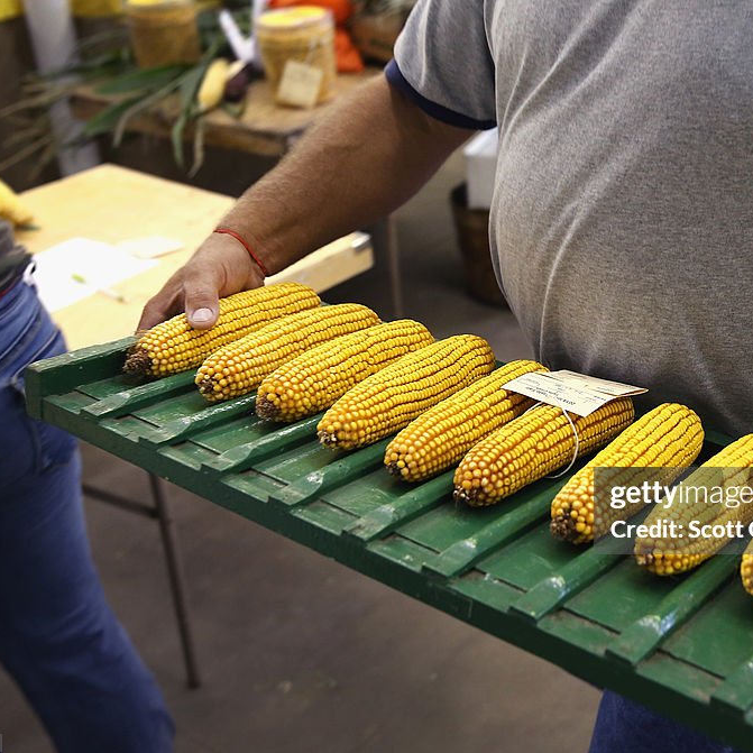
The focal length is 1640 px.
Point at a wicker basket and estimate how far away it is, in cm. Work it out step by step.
Pixel: (475, 248)
Edges: (459, 184), (489, 302)
Size in pixels = sqrt((489 - 459)^2 + (302 - 184)^2) = 122 px
Physical size: about 25.2 cm
Distance from the camera = focal length * physical size / size in pixels = 1640 * 25.2 / 122 = 338.8 cm
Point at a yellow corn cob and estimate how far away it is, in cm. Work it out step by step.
Pixel: (229, 327)
Edges: (124, 368), (311, 290)
Size in pixels = sqrt((311 - 124)^2 + (368 - 290)^2) = 203 px
Physical size: about 18.9 cm
Distance from the camera = focal length * physical size / size in pixels = 1640 * 18.9 / 203 = 152.7 cm
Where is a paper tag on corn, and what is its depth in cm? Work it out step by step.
Pixel: (571, 389)
Edges: (502, 386), (648, 389)
Size in pixels = sqrt((648 - 502)^2 + (389 - 386)^2) = 146 px
Physical size: about 12.7 cm
Distance from the camera = focal length * physical size / size in pixels = 1640 * 12.7 / 146 = 142.7 cm
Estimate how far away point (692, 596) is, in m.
1.254
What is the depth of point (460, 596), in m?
1.258
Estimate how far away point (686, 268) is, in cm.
143.5
